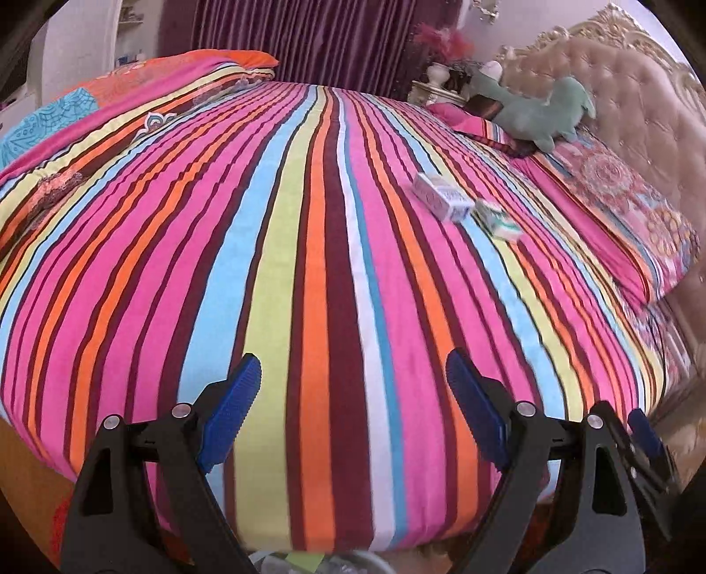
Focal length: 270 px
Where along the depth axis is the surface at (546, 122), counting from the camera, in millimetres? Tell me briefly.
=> The z-distance from the camera to the surface at (546, 122) is 658 millimetres.
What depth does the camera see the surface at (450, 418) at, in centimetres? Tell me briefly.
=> From where the picture was taken, the surface at (450, 418) is about 15.8 centimetres away.
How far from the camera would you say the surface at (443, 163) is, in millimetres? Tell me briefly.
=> In camera coordinates, the surface at (443, 163) has a depth of 503 millimetres.
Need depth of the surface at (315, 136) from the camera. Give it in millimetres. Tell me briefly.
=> The depth of the surface at (315, 136) is 449 millimetres.
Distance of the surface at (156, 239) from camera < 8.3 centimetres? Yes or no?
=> no
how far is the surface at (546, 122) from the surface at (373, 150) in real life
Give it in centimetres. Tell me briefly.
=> The estimated distance from the surface at (546, 122) to the surface at (373, 150) is 77.9 centimetres.
